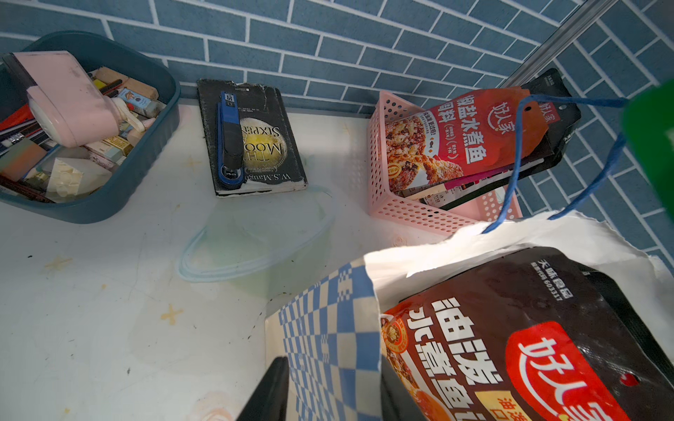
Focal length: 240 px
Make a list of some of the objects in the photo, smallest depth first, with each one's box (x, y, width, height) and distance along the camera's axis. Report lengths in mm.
black seasoning packet: [382, 247, 292, 174], 155 mm
pink plastic device: [14, 51, 109, 96], 263 mm
dark teal plastic bin: [0, 31, 180, 193], 333 mm
black seasoning packet: [421, 68, 160, 142], 338 mm
black seasoning packet: [197, 79, 110, 117], 403 mm
orange seasoning packet: [385, 87, 163, 105], 407 mm
pink plastic basket: [368, 91, 108, 144], 425 mm

